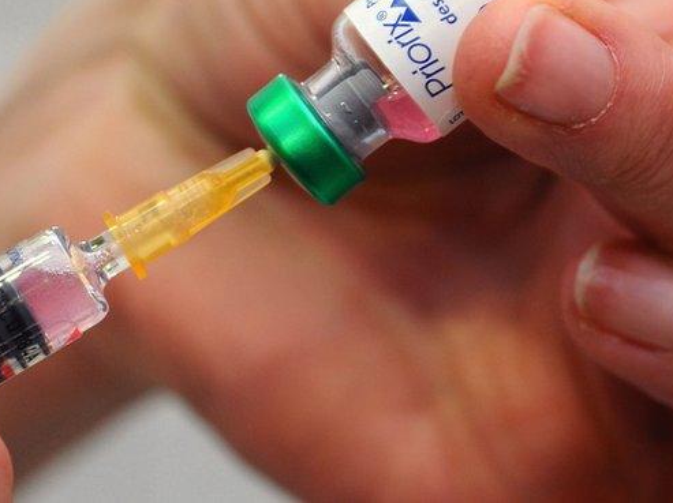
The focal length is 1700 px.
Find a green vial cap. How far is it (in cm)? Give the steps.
Pixel: (303, 141)
Endpoints: (261, 87), (346, 192)
Apparent size = √((346 - 261)² + (192 - 87)²) = 135 px
Actual size ≈ 1.3 cm
Depth = focal length · actual size / apparent size = 1700 · 1.3 / 135 = 16.4 cm
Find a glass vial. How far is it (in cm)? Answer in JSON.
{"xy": [392, 57], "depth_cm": 16.2}
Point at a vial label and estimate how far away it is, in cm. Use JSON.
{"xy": [430, 17], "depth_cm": 16.2}
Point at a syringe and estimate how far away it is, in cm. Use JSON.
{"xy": [32, 293], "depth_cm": 17.6}
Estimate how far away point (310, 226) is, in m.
0.226
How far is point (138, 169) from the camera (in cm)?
23.3
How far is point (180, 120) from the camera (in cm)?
23.5
